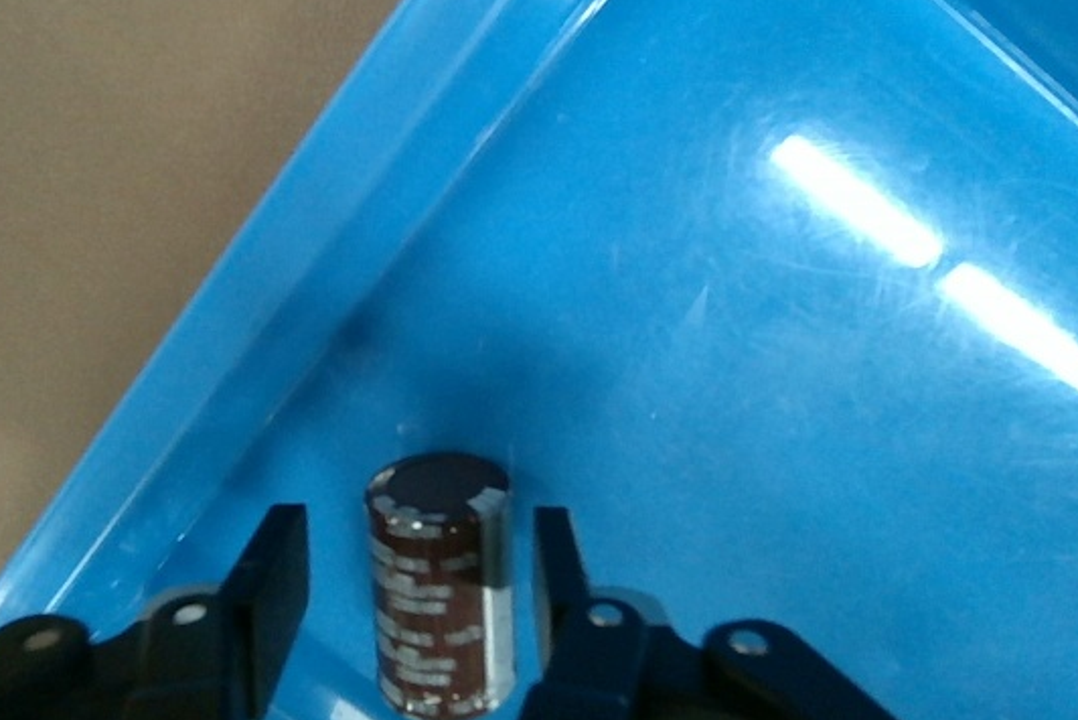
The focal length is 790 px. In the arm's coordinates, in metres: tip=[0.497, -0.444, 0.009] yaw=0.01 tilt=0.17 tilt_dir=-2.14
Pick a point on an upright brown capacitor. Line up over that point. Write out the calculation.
Upright brown capacitor: at (438, 585)
Spot straight below the gripper: (417, 575)
Gap right in the image ~ 0.006 m
Gap up in the image ~ 0.009 m
Image right, in the arm's axes = (cos(yaw), sin(yaw)) = (cos(0.01), sin(0.01)) = (1.000, 0.010)
Image up, in the arm's axes = (-sin(yaw), cos(yaw)) = (-0.010, 1.000)
Move = gap right * image right + gap up * image up = 0.006 * (1.000, 0.010) + 0.009 * (-0.010, 1.000) = (0.006, 0.009) m
New position = tip + move = (0.497, -0.444) + (0.006, 0.009) = (0.503, -0.435) m
Length of the move = sqrt(0.006**2 + 0.009**2) = 0.011 m
Lined up before the move (within 0.02 m)? 0.011 < 0.02, so yes
